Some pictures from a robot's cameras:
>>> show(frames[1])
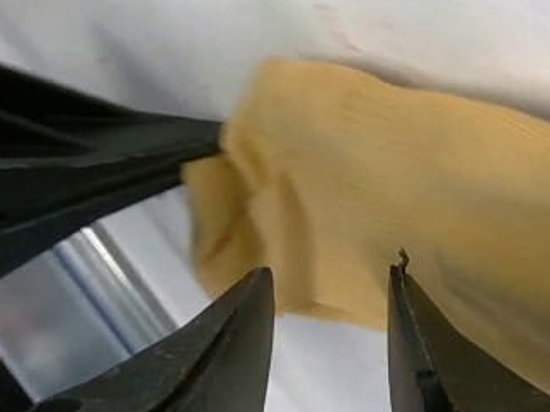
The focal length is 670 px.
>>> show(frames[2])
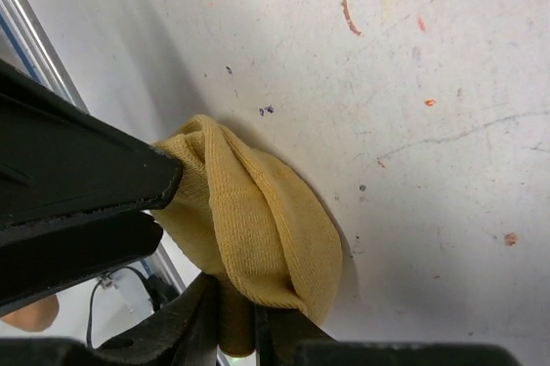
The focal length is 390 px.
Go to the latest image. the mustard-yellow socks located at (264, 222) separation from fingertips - 5.1 cm
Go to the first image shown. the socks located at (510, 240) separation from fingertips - 4.1 cm
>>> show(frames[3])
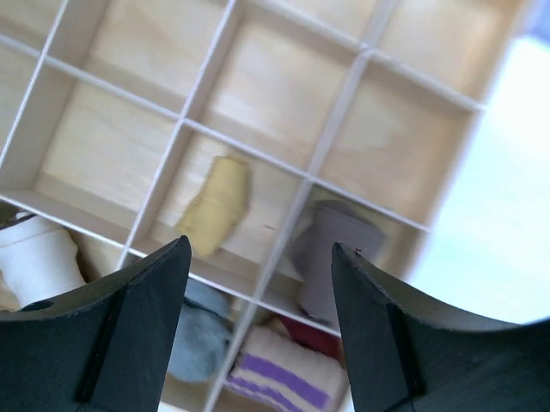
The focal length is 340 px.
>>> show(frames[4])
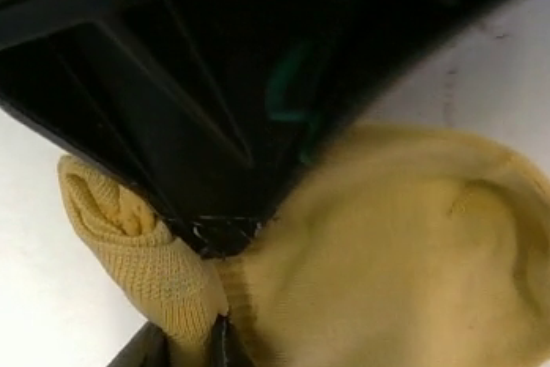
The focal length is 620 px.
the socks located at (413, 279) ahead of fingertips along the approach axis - 0.6 cm
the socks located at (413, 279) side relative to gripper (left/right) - right
